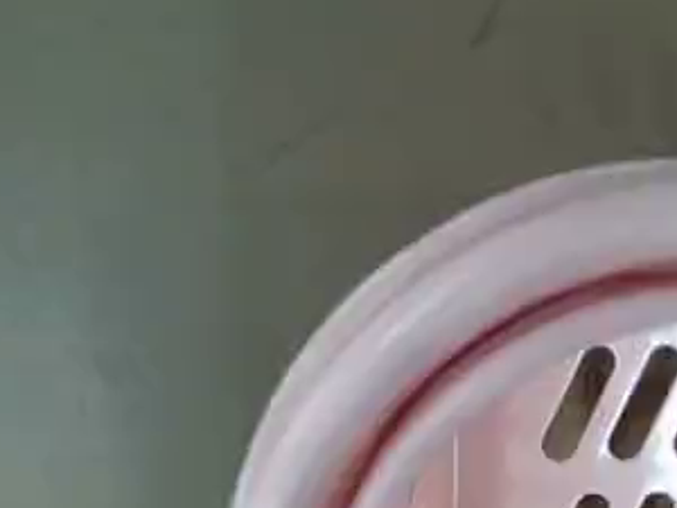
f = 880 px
farther target (the point at [278, 430], the point at [75, 473]) = the point at [75, 473]
the point at [486, 23] observed depth = 25.4 cm
range to the point at [120, 77] = 28.7 cm
the point at [50, 479] camera distance = 32.0 cm
